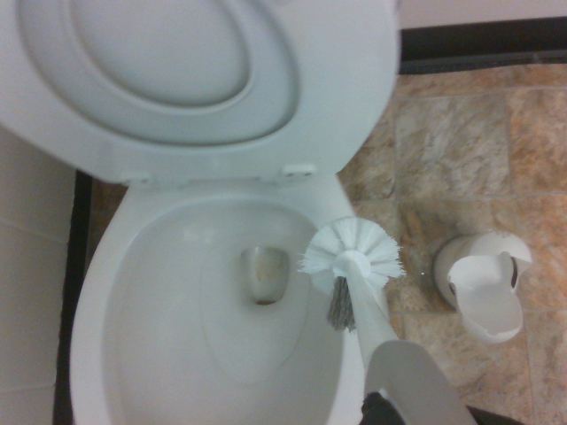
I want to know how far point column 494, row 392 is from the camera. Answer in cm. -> 87.2
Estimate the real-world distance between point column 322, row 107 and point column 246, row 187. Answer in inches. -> 7.4
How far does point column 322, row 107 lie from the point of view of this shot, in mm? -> 460
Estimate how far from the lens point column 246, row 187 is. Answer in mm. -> 621
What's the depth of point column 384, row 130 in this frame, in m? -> 1.004
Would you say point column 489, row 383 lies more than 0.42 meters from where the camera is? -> Yes.
